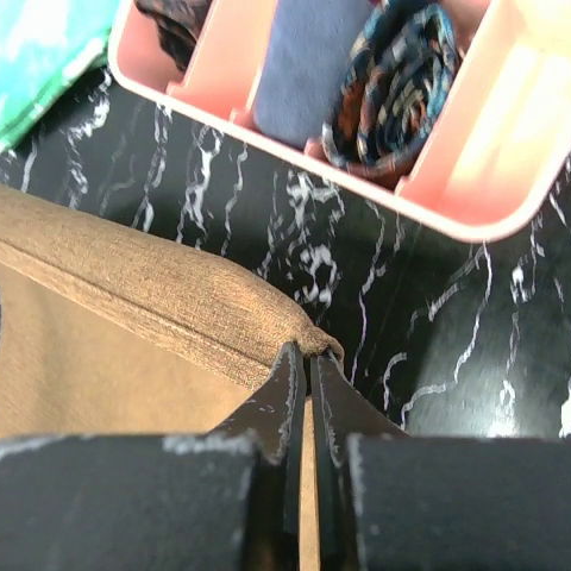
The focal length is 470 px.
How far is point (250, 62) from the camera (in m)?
0.330
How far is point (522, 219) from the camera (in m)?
0.204
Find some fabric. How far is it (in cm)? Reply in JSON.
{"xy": [313, 35], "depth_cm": 25.2}
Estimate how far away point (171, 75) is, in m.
0.348
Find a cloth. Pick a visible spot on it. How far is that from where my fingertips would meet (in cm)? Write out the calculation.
Where the fingertips would meet: pixel (308, 351), depth: about 14.9 cm
Cloth: pixel (406, 60), depth: about 25.1 cm
Forward = object depth - fingertip depth = 25.1 - 14.9 = 10.2 cm
Right of the fingertips: about 5.2 cm
Down from the fingertips: about -14.4 cm
Straight-line distance = sqrt(forward^2 + right^2 + down^2) = sqrt(10.2^2 + 5.2^2 + (-14.4)^2) = 18.4 cm
